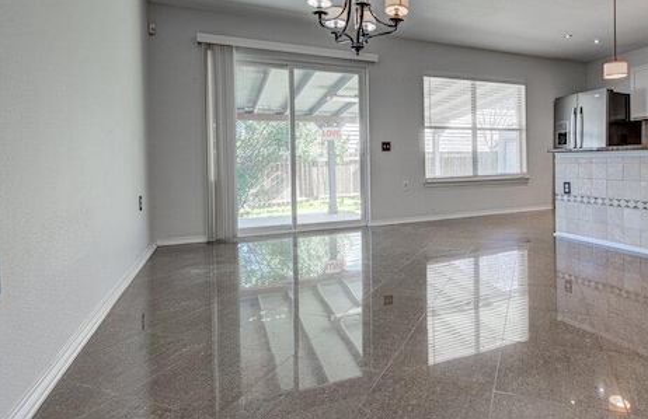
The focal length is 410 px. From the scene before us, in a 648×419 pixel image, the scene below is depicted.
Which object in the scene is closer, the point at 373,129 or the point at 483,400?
the point at 483,400

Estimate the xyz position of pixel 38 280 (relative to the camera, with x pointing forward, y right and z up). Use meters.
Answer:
(1.87, -1.17, -0.29)

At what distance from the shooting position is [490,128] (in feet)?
22.7

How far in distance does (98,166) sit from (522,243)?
408 centimetres

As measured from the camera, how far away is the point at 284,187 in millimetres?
5698

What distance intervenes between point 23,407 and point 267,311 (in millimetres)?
1297

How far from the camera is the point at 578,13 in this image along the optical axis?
497cm

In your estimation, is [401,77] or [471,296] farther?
[401,77]

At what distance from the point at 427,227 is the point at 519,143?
2902 millimetres

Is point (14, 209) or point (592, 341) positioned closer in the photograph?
point (14, 209)

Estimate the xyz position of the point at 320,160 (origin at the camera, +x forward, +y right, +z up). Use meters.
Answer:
(5.85, -0.02, 0.71)

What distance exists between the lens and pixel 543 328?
2.15 metres

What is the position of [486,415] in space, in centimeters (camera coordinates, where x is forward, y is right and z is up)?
(145, 59, -75)

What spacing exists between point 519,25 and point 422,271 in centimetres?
426

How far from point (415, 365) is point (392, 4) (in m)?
2.70

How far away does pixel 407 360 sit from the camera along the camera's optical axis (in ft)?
6.27

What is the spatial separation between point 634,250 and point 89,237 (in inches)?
181

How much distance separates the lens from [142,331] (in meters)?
2.51

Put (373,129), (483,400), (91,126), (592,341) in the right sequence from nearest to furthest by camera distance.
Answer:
(483,400), (592,341), (91,126), (373,129)

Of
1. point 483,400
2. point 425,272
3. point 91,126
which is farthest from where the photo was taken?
point 425,272

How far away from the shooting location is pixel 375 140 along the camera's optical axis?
6.14 metres

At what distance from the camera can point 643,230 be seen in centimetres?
367

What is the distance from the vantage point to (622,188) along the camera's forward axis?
12.7 ft
